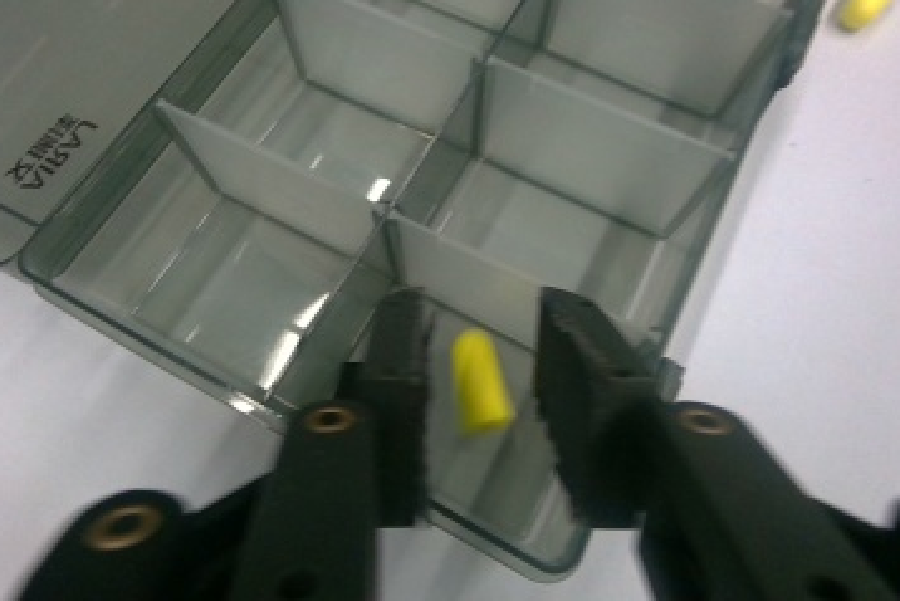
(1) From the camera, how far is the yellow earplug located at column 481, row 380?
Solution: Around 13.4 cm.
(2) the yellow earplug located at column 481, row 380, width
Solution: Around 1.3 cm.
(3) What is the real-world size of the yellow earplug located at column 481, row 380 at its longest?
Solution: Around 2.7 cm.
